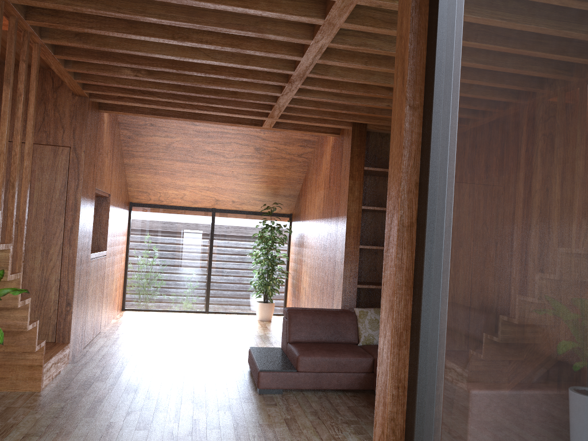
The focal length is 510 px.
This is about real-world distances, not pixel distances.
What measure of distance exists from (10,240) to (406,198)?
248 centimetres

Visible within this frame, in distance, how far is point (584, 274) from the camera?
0.84 metres

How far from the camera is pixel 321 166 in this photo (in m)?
6.07

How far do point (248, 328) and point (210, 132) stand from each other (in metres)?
2.51

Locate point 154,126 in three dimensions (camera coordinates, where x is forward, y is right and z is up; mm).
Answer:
(6053, -1755, 1151)

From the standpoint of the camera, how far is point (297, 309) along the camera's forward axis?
14.8 feet

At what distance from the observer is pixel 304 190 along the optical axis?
23.0 feet

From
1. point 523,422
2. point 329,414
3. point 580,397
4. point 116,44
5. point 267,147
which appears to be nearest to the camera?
point 580,397

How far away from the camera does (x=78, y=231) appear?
4372mm

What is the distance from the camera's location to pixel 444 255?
132 centimetres

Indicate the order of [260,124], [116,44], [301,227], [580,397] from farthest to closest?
[301,227] > [260,124] > [116,44] > [580,397]

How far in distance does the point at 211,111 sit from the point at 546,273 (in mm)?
4080

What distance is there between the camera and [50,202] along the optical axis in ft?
14.2

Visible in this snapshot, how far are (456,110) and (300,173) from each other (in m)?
5.68

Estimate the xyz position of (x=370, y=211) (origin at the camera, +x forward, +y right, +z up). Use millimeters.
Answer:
(5171, 694, 126)

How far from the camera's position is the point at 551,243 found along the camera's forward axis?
3.02 ft

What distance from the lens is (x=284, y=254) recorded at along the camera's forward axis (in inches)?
290

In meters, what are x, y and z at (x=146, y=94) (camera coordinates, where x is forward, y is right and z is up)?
(4.28, -1.31, 1.08)

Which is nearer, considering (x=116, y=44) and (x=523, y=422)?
(x=523, y=422)

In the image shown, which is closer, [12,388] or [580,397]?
[580,397]

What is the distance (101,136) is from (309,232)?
2691mm

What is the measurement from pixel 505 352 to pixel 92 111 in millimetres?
4401

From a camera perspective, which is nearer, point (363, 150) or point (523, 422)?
point (523, 422)
